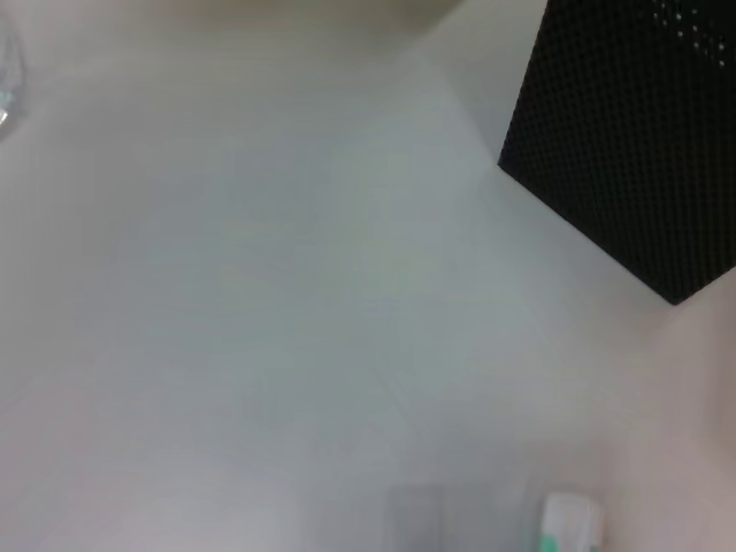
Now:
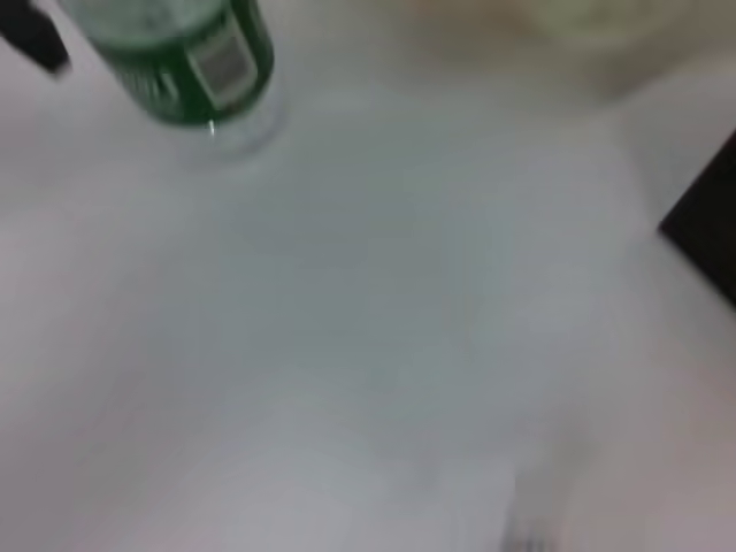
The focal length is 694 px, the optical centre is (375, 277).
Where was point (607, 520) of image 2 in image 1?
[494, 515]
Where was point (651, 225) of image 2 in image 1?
[491, 159]
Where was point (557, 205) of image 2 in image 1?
[383, 157]
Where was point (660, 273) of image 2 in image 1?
[509, 214]
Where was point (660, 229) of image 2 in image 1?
[501, 165]
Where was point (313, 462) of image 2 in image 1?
[126, 522]
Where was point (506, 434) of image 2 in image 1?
[362, 435]
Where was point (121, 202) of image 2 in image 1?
out of view
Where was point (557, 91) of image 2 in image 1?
[364, 29]
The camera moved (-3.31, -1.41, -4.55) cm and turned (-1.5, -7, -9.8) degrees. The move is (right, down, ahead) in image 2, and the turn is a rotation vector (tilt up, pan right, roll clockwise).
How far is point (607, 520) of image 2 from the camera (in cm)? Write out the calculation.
In image 1: (494, 515)
Lens distortion: small
With the camera's turn undone = (494, 515) rotated by (1.5, 7, 9.8) degrees = (540, 525)
Shift in x = 540 − 607 = -67 px
Pixels from centre = 540 − 375 = 165 px
Depth = (focal length × move right − pixels from centre × move ahead) ÷ shift = (694 × (-3.31) − 165 × (-4.55)) ÷ (-67) = (-2297.14 − (-750.75)) ÷ (-67) = -1546.39 ÷ (-67) = 23.1 cm
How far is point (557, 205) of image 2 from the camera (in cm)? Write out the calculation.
In image 1: (383, 157)
Lens distortion: small
With the camera's turn undone = (383, 157) rotated by (1.5, 7, 9.8) degrees = (490, 147)
Shift in x = 490 − 557 = -67 px
Pixels from centre = 490 − 375 = 115 px
Depth = (focal length × move right − pixels from centre × move ahead) ÷ shift = (694 × (-3.31) − 115 × (-4.55)) ÷ (-67) = (-2297.14 − (-523.25)) ÷ (-67) = -1773.89 ÷ (-67) = 26.5 cm
